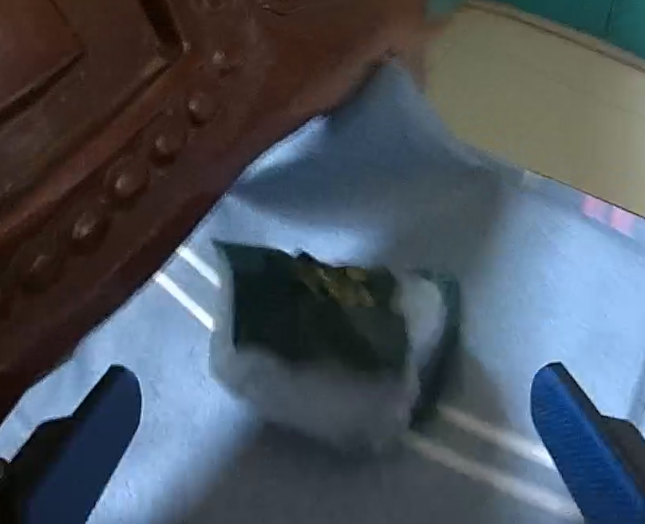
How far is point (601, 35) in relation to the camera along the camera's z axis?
3.432ft

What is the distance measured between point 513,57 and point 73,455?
4.024 ft

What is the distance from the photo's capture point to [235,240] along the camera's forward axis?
18.4 centimetres

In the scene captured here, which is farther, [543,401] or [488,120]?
[488,120]

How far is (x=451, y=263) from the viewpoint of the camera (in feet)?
0.566

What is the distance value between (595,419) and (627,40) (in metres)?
1.331

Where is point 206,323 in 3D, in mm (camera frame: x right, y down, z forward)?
(-39, 21, 163)

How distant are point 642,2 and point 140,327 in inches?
52.06

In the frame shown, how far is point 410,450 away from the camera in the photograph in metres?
0.135

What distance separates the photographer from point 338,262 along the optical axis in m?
0.177

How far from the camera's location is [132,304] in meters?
0.168

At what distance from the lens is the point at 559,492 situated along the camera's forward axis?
0.122 meters

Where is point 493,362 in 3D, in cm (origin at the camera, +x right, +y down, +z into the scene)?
(5.5, 3.3, 15.0)

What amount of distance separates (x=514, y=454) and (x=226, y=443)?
86mm

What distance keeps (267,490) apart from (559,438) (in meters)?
0.081

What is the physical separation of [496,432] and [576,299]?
0.058 metres

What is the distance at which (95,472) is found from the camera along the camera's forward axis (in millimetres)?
86

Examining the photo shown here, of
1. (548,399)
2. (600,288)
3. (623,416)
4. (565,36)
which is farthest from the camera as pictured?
(565,36)

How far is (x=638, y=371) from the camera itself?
0.140 metres

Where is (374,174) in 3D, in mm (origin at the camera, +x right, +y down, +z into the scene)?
(19, -32, 177)

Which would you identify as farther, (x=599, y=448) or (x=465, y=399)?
(x=465, y=399)

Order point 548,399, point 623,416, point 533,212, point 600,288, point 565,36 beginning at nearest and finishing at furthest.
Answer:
1. point 548,399
2. point 623,416
3. point 600,288
4. point 533,212
5. point 565,36

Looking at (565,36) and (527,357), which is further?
(565,36)
